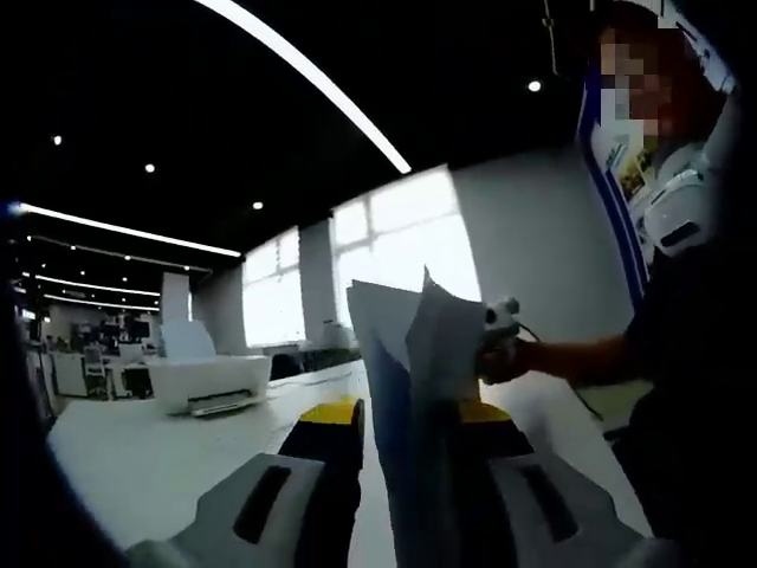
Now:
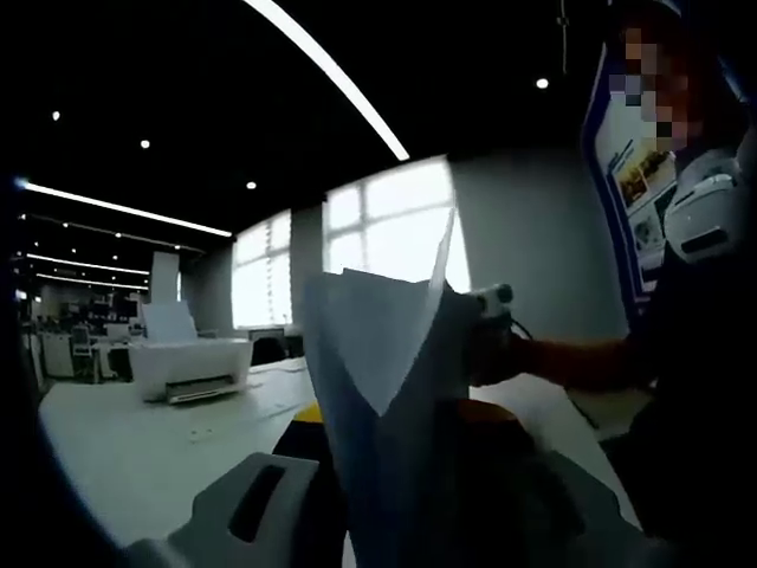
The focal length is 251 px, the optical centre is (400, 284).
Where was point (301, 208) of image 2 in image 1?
[307, 225]
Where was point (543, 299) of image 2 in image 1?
[552, 301]
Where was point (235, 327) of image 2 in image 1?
[249, 345]
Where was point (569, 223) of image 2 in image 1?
[572, 222]
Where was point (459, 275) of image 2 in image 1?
[467, 282]
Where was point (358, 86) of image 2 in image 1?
[356, 103]
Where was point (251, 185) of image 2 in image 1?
[257, 205]
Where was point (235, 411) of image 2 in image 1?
[257, 421]
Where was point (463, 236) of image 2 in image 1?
[469, 243]
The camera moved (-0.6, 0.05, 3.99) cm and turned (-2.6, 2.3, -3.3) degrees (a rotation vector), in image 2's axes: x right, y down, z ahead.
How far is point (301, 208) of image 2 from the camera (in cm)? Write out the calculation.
Same point in image 1: (307, 225)
Lens distortion: too large to triangulate
Estimated depth: about 339.7 cm
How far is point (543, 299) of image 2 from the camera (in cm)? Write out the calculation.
Same point in image 1: (552, 301)
Lens distortion: too large to triangulate
Estimated depth: about 219.6 cm
